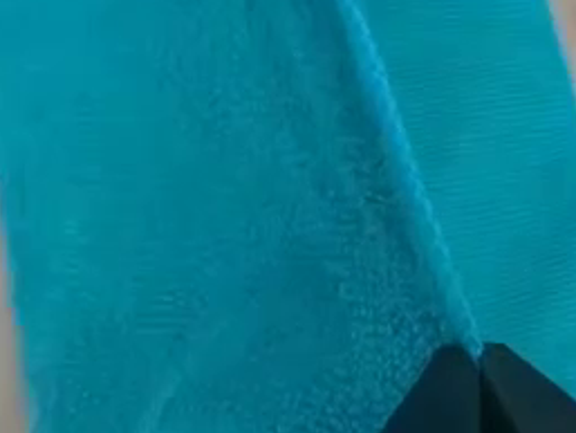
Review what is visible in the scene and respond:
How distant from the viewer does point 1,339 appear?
181 millimetres

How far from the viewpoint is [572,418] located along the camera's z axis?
0.243 ft

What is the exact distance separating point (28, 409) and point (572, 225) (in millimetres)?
145

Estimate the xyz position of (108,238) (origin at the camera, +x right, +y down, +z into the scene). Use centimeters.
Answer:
(-4.2, 0.6, 18.2)

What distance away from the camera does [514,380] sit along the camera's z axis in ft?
0.28

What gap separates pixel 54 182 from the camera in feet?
0.61

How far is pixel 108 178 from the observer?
185mm

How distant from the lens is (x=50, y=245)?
18.4 centimetres

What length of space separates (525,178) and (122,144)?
0.10 metres

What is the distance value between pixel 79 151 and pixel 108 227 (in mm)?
21

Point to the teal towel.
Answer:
(231, 131)

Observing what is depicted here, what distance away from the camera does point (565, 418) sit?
7.4 centimetres

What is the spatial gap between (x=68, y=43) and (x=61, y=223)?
4.6 centimetres

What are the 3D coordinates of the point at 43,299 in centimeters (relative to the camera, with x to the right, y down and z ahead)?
(-5.7, 2.0, 18.2)

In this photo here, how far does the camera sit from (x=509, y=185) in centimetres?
19.1
